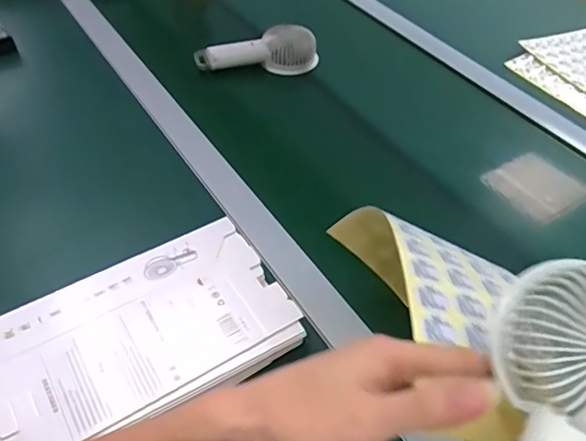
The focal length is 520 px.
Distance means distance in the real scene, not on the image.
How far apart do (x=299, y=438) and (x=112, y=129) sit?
0.999 m

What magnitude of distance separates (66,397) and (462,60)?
26.49 inches

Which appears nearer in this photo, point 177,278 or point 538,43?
point 177,278

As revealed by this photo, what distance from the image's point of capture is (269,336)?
1.442 ft

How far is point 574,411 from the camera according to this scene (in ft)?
0.776

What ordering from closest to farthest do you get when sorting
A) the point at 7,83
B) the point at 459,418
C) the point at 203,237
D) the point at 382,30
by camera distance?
1. the point at 459,418
2. the point at 203,237
3. the point at 382,30
4. the point at 7,83

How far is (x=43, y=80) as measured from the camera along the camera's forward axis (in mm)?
897

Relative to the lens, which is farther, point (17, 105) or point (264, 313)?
point (17, 105)

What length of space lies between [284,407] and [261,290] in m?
0.212

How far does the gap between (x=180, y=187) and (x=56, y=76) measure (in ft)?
1.626

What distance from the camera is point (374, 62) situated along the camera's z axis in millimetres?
778

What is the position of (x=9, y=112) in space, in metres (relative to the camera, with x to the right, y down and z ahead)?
(-0.492, -0.186, 0.907)

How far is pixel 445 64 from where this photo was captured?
2.529 ft

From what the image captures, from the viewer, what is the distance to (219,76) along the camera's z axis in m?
0.749

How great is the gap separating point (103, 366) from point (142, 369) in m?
0.040

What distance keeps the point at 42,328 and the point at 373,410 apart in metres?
0.322

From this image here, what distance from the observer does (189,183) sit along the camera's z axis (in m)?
1.373

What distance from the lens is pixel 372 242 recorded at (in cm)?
48.8

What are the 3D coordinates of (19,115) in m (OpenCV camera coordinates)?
(-0.483, -0.185, 0.924)

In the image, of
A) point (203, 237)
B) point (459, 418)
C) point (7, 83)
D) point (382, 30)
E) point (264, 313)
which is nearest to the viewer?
point (459, 418)

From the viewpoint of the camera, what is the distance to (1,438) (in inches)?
14.89

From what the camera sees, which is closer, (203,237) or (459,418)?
(459,418)

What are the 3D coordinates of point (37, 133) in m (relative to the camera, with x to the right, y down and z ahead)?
(-0.480, -0.163, 0.982)
